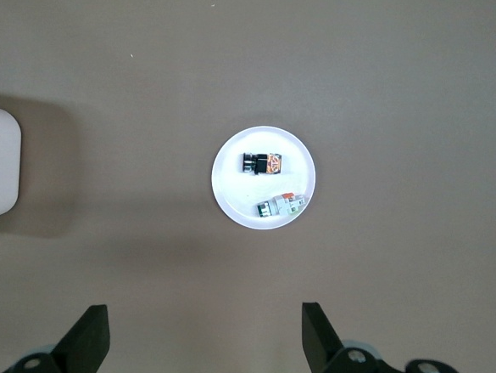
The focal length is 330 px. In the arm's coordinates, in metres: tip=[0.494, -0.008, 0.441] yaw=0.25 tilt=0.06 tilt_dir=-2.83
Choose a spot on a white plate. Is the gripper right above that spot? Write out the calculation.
White plate: at (238, 190)
Going straight down, the gripper lands at: (233, 193)
Gap right in the image ~ 0.009 m
Gap up in the image ~ 0.005 m
Image right, in the arm's axes = (cos(yaw), sin(yaw)) = (cos(0.25), sin(0.25)) = (0.969, 0.247)
Image up, in the arm's axes = (-sin(yaw), cos(yaw)) = (-0.247, 0.969)
Move = gap right * image right + gap up * image up = 0.009 * (0.969, 0.247) + 0.005 * (-0.247, 0.969) = (0.007, 0.007) m
Goal = tip + move = (0.494, -0.008) + (0.007, 0.007) = (0.501, -0.001) m
Length of the move = sqrt(0.007**2 + 0.007**2) = 0.010 m
Lined up (within 0.02 m)? 0.010 < 0.02, so yes
